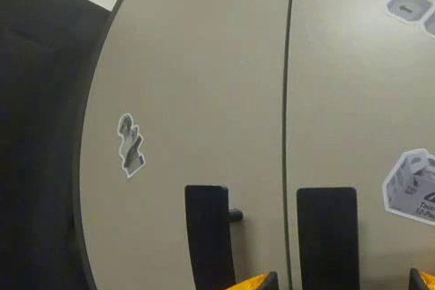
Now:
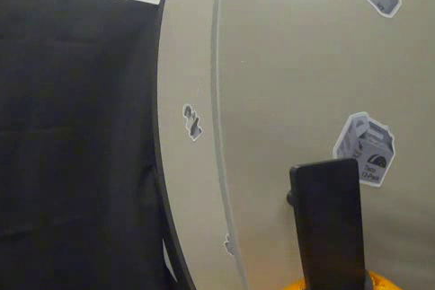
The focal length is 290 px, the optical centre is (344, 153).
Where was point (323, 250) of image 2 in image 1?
moved
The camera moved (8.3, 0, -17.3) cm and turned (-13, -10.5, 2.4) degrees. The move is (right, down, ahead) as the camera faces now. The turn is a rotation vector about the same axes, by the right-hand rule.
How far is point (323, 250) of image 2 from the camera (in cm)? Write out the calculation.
Match in image 1: it moved, so can't triangulate
Depth ≈ 12.4 cm
